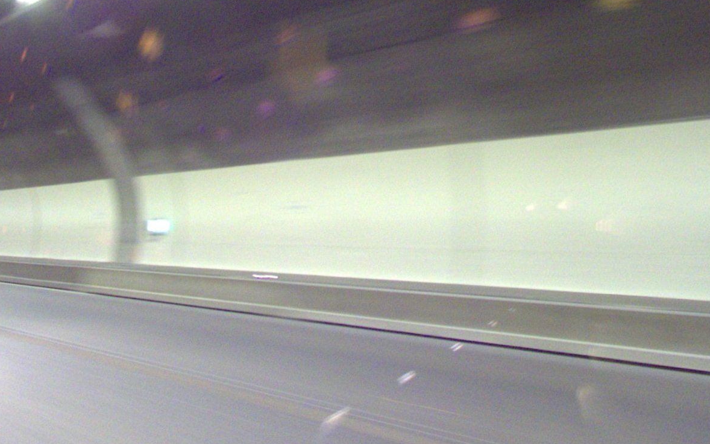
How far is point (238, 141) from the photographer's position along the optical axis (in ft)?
54.8

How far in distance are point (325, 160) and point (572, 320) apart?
9.48 m

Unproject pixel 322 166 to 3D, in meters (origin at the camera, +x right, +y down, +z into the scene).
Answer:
(-0.86, -1.40, 15.41)

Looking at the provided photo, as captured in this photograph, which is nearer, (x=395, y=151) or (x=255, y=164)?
(x=395, y=151)

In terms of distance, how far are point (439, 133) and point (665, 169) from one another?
4312 millimetres

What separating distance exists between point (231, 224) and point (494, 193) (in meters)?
8.10

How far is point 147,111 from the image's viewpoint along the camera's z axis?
17.9 m

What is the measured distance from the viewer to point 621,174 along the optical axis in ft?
37.9

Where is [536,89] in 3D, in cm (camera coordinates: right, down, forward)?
(339, -244, 1181)

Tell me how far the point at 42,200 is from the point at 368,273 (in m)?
16.8

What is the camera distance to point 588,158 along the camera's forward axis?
465 inches

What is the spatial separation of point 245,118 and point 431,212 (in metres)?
5.72

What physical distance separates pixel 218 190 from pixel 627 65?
11369 millimetres

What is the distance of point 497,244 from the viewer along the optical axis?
12.9m

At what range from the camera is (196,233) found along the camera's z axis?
18564mm

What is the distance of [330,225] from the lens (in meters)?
15.5

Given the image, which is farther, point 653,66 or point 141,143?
point 141,143

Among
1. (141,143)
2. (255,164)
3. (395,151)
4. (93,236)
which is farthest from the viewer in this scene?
(93,236)

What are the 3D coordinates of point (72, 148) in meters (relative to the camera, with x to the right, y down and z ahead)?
(-10.52, -2.69, 21.42)

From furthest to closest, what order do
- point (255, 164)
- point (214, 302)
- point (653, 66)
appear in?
point (255, 164)
point (653, 66)
point (214, 302)

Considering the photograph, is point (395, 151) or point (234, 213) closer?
point (395, 151)

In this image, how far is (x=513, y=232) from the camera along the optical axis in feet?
41.9

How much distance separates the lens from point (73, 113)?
1972 centimetres
